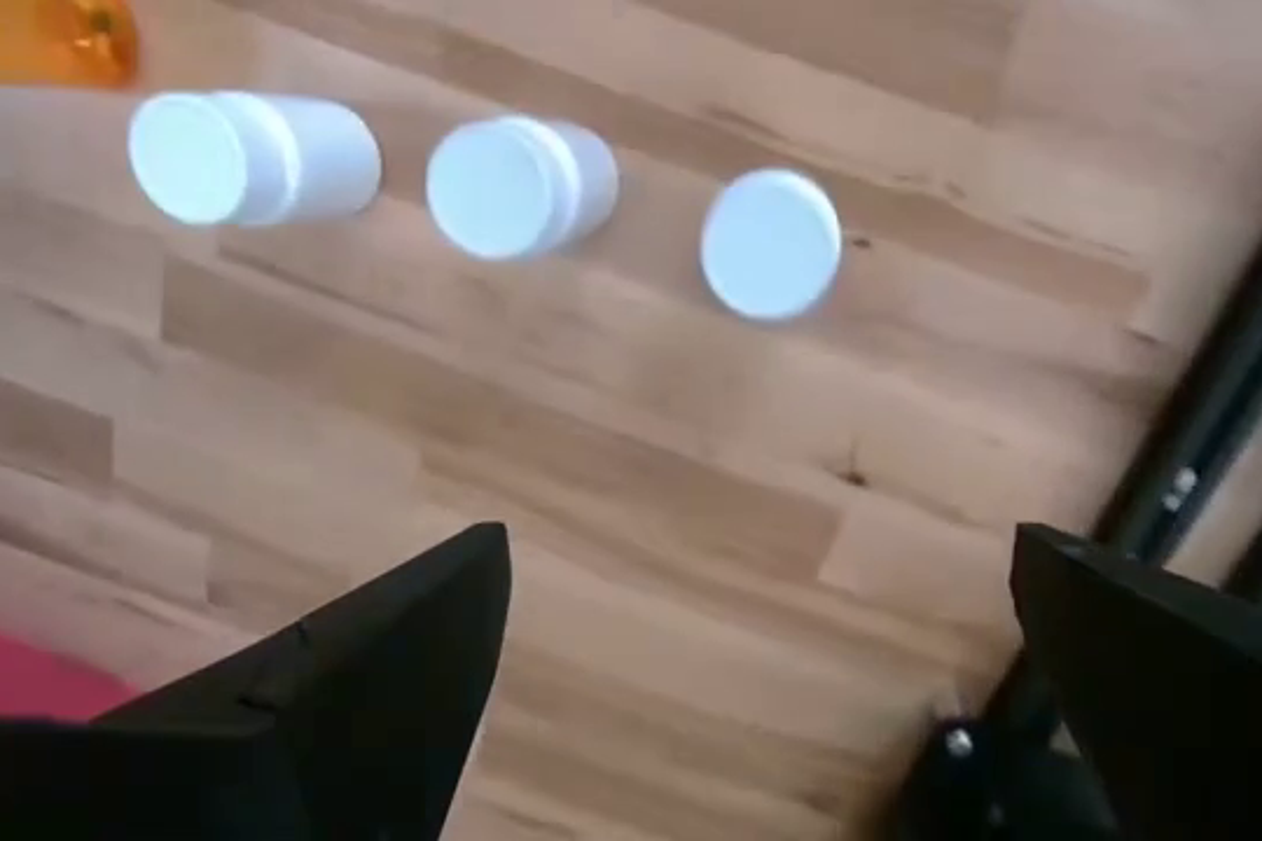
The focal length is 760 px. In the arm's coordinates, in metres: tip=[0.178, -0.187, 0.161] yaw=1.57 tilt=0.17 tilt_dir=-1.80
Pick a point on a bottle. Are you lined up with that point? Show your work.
Bottle: at (15, 43)
Spot straight below the gripper: (811, 321)
Error right in the picture ≈ -0.243 m
Error up in the picture ≈ 0.090 m
Picture right, in the arm's axes = (cos(yaw), sin(yaw)) = (cos(1.57), sin(1.57)) = (0.001, 1.000)
Picture up, in the arm's axes = (-sin(yaw), cos(yaw)) = (-1.000, 0.001)
Move = error right * picture right + error up * picture up = -0.243 * (0.001, 1.000) + 0.090 * (-1.000, 0.001) = (-0.090, -0.243) m
Target = tip + move = (0.178, -0.187) + (-0.090, -0.243) = (0.088, -0.430) m
Distance to move = sqrt((-0.090)^2 + (-0.243)^2) = 0.259 m
Lined up (within 0.02 m)? 0.259 >= 0.02, so no
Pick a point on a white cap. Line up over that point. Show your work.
White cap: at (772, 234)
Spot straight below the gripper: (811, 321)
Error right in the picture ≈ -0.010 m
Error up in the picture ≈ 0.036 m
Picture right, in the arm's axes = (cos(yaw), sin(yaw)) = (cos(1.57), sin(1.57)) = (0.001, 1.000)
Picture up, in the arm's axes = (-sin(yaw), cos(yaw)) = (-1.000, 0.001)
Move = error right * picture right + error up * picture up = -0.010 * (0.001, 1.000) + 0.036 * (-1.000, 0.001) = (-0.036, -0.010) m
Target = tip + move = (0.178, -0.187) + (-0.036, -0.010) = (0.142, -0.197) m
Distance to move = sqrt((-0.036)^2 + (-0.010)^2) = 0.037 m
Already lined up (within 0.02 m)? 0.037 >= 0.02, so no
